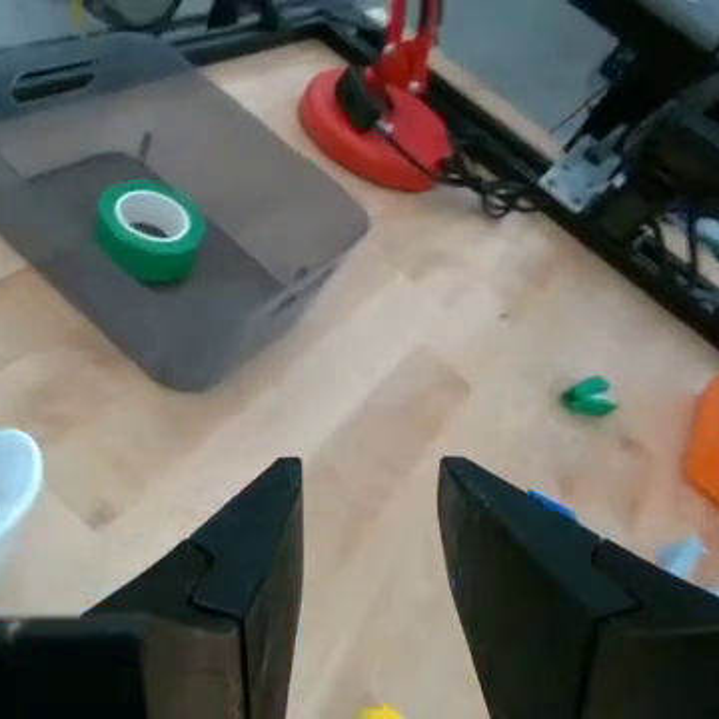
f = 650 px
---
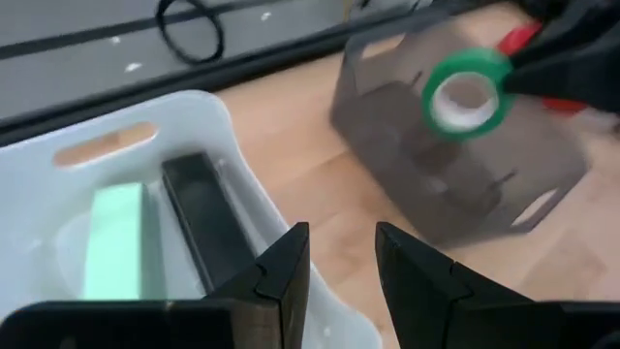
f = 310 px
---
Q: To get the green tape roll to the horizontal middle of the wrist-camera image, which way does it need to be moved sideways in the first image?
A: Right
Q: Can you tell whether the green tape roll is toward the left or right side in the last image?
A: Right
